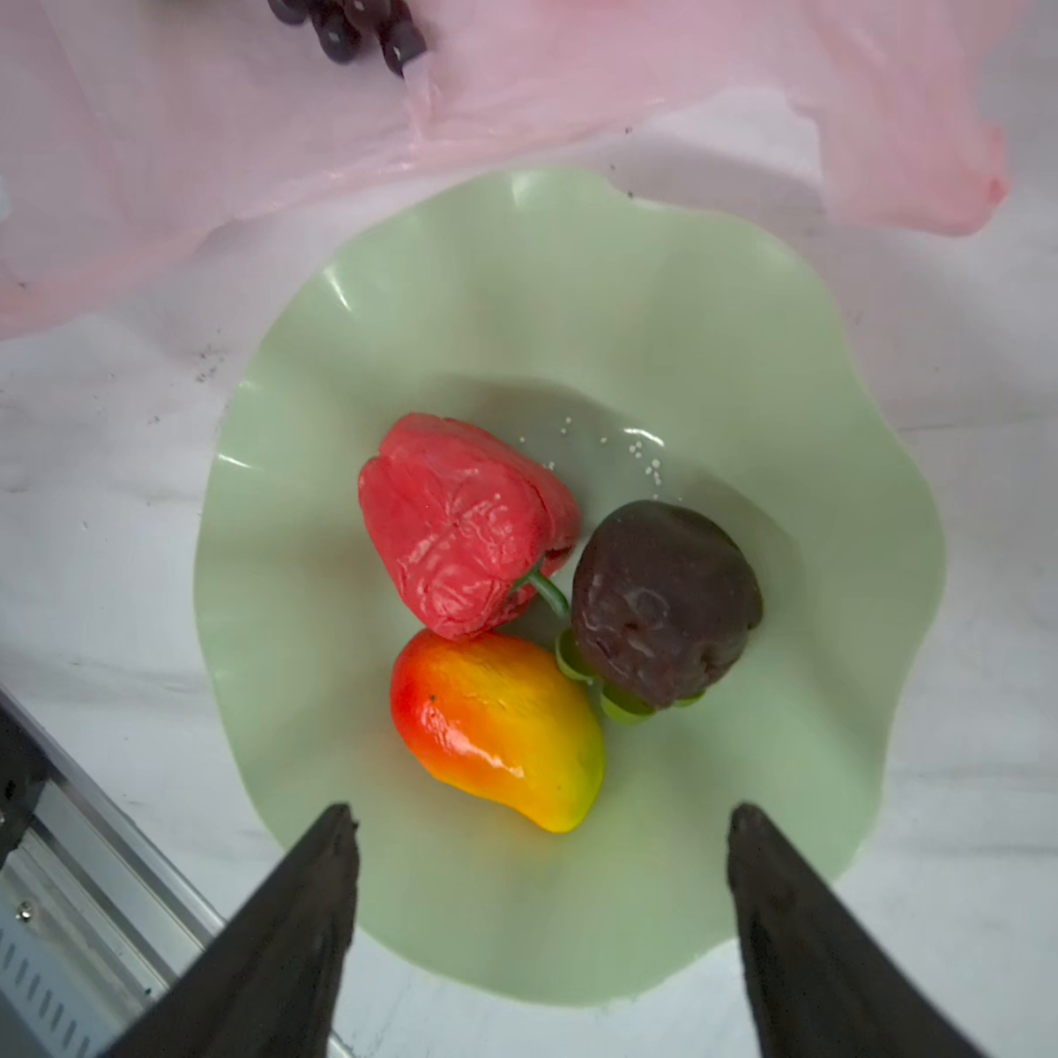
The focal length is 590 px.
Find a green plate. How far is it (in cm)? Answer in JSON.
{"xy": [626, 332], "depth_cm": 19.1}
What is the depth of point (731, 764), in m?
0.180
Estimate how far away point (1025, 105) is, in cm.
18.9
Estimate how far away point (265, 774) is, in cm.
20.0
